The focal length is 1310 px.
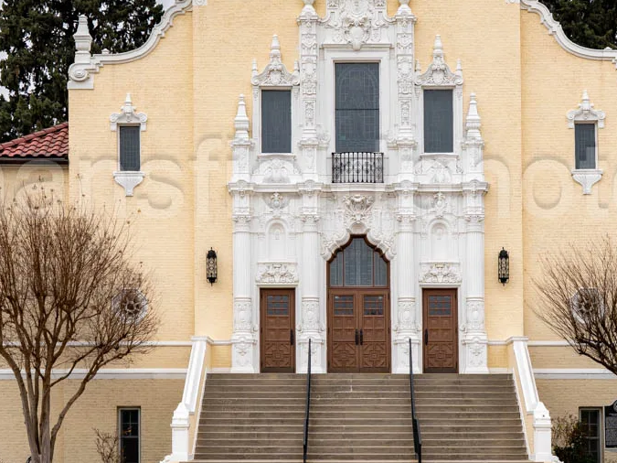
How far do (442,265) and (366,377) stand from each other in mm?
3415

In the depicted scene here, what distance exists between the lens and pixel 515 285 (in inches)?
1243

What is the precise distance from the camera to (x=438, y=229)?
3183cm

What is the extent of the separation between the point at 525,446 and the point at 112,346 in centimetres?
943

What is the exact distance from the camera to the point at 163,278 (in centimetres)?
3219

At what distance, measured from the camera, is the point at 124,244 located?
3189cm

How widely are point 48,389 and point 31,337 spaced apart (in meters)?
1.27

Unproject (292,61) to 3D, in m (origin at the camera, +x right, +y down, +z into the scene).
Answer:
(-0.41, -4.18, 32.19)

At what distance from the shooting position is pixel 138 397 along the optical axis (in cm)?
3197

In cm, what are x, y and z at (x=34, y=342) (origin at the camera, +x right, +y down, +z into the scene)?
(-613, 248, 2971)

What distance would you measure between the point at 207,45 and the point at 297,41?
223 cm

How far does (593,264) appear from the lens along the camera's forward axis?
30951mm

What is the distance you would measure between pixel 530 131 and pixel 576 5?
12.0 metres

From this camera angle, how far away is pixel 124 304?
30764mm

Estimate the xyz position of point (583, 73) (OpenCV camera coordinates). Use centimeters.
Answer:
(685, -392, 3225)

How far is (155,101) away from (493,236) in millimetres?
8966

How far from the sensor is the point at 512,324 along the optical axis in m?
31.5

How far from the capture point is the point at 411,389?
93.7 feet
